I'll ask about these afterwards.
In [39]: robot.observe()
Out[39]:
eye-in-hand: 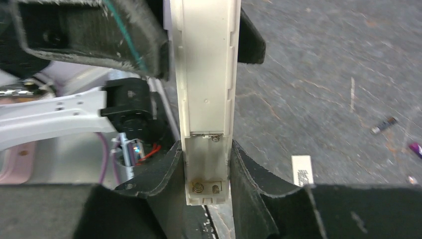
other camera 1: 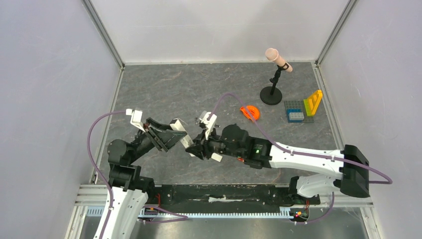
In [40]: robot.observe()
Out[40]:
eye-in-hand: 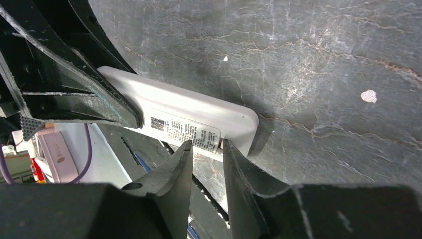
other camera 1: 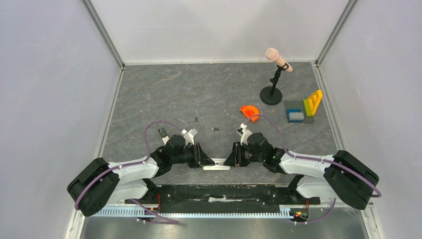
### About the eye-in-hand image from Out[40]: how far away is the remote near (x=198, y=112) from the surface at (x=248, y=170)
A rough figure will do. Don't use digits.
Seven centimetres.

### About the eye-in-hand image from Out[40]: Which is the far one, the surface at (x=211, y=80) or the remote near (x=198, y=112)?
The surface at (x=211, y=80).

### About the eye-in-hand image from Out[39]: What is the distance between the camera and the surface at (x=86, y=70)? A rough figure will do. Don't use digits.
Sixty-two centimetres.

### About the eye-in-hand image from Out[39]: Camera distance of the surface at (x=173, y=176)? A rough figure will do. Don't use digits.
Nine centimetres.

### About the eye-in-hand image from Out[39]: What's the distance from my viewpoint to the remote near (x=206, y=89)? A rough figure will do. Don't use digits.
Eleven centimetres.

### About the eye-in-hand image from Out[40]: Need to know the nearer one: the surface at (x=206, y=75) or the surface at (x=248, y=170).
The surface at (x=248, y=170).

